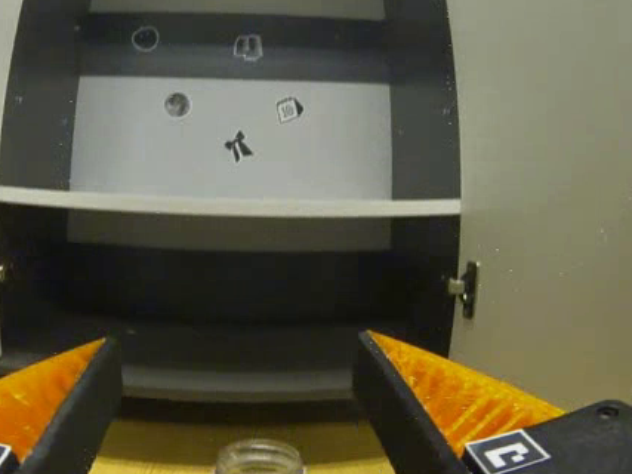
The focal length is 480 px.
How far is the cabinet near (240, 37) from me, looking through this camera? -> I'd estimate 24.5 inches.
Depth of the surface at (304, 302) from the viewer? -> Depth: 26.5 inches.
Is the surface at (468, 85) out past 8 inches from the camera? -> Yes
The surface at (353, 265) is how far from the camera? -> Somewhere near 26.5 inches.
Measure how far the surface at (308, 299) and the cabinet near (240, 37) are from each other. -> Approximately 17.4 inches.
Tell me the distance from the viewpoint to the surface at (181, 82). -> About 24.3 inches.
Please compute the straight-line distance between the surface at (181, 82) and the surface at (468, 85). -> Best guess: 16.0 inches.
